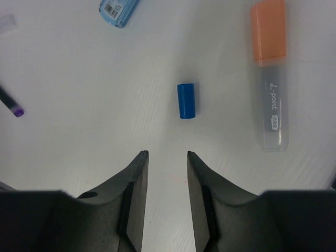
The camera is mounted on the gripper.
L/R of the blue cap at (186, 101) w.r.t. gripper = right
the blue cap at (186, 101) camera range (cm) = 18.5
